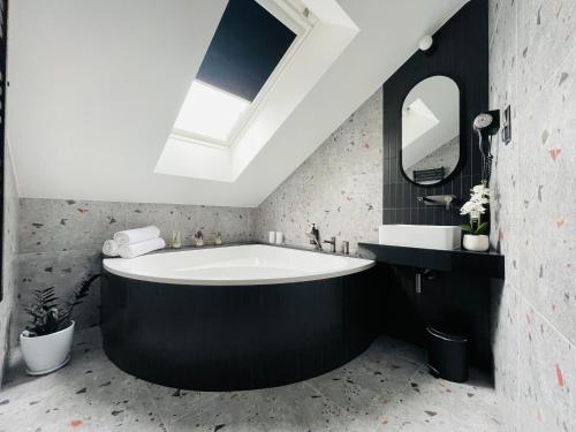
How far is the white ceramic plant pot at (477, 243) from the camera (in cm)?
151.1
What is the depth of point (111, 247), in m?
2.23
